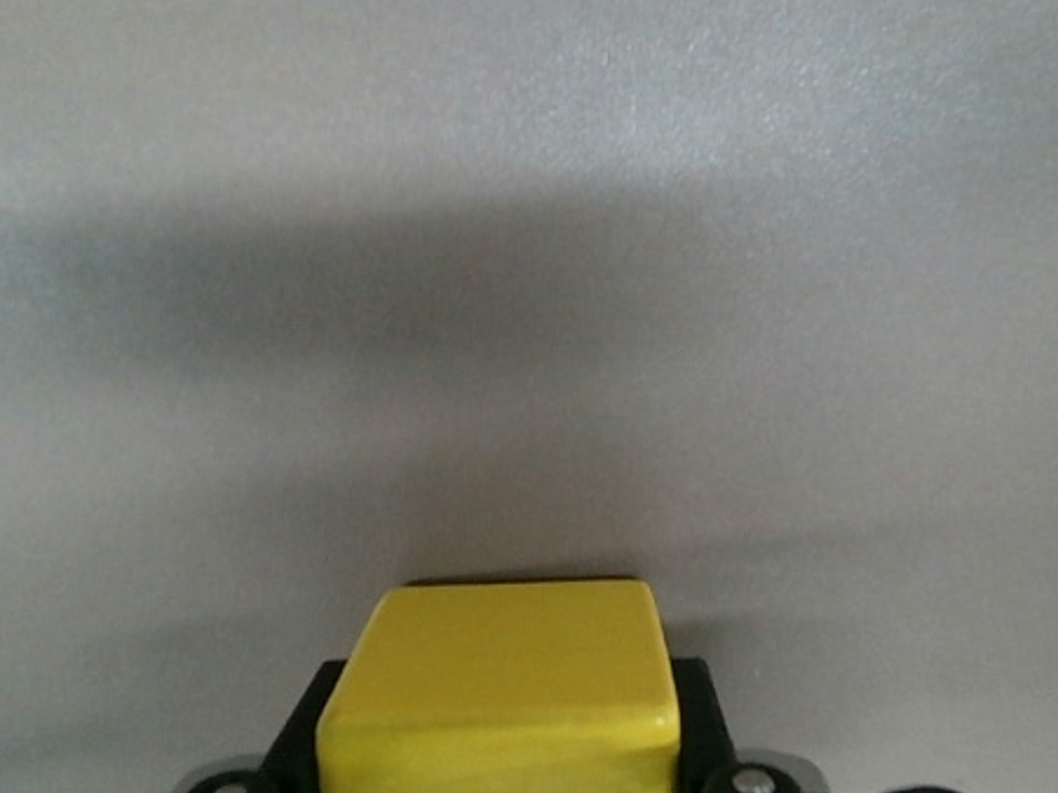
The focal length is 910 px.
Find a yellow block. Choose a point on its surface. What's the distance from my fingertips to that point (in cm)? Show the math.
Where the fingertips would meet: pixel (513, 702), depth ≈ 16.4 cm
Yellow block: pixel (498, 730), depth ≈ 11.8 cm
Ahead = object depth - fingertip depth = 11.8 - 16.4 = -4.6 cm
Right of the fingertips ≈ 0.1 cm
Down from the fingertips ≈ -1.3 cm
Distance = sqrt(ahead^2 + right^2 + down^2) = sqrt((-4.6)^2 + 0.1^2 + (-1.3)^2) = 4.8 cm
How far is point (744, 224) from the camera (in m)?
0.151
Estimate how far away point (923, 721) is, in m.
0.168
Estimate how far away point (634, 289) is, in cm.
15.2
